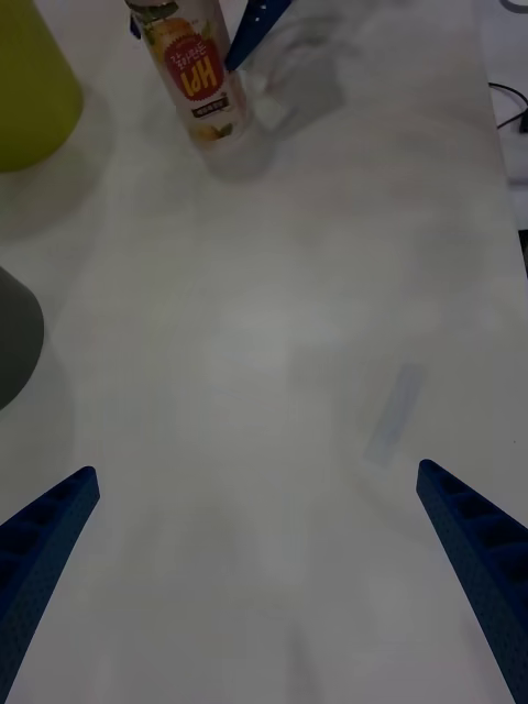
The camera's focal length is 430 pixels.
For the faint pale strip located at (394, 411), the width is 19 mm.
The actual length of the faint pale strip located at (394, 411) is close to 82 mm.
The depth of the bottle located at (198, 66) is 353 mm.
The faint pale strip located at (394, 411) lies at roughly 331 mm from the camera.
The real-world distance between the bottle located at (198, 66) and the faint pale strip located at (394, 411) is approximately 322 mm.
